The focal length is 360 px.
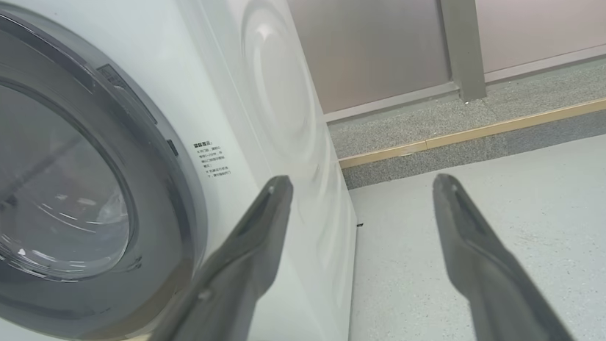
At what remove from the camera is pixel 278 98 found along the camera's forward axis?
0.58 m

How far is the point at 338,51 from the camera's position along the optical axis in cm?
125.8

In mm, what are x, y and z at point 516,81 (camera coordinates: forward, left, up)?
(1167, -758, 312)

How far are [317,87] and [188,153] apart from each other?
943 mm

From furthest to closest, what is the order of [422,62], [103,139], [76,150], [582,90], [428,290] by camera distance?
[422,62], [582,90], [428,290], [76,150], [103,139]

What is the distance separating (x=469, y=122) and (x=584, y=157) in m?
0.33

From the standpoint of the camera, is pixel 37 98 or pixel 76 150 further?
pixel 76 150

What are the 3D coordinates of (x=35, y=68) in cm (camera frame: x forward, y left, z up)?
(40.2, 27.2, 10.6)

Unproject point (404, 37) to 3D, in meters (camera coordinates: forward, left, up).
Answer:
(1.202, -0.351, 0.467)

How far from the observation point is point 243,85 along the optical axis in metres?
0.48

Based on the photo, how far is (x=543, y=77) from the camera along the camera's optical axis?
1.13 m

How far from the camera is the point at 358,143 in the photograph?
1.16 m

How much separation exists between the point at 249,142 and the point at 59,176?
273 millimetres

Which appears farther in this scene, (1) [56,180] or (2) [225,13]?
(1) [56,180]

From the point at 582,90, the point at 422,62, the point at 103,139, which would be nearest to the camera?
the point at 103,139

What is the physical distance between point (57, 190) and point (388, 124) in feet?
3.03

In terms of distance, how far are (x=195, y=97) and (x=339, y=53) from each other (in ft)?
3.09

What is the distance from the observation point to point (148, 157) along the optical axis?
0.42 m

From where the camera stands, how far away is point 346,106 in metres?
1.35

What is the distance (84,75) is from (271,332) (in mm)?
418

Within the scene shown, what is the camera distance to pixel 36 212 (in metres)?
0.59

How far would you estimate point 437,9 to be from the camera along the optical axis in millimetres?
1142

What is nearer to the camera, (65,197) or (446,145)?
(65,197)
